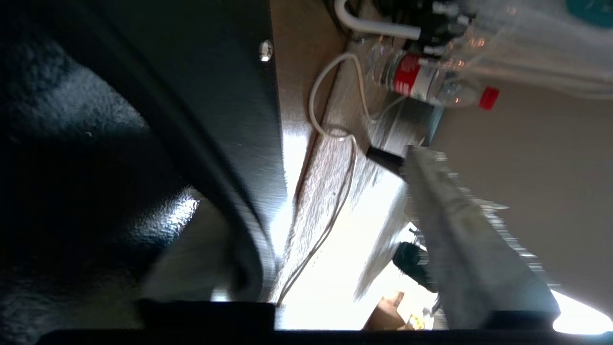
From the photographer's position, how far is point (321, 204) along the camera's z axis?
508 millimetres

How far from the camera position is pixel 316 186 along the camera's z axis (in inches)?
18.37
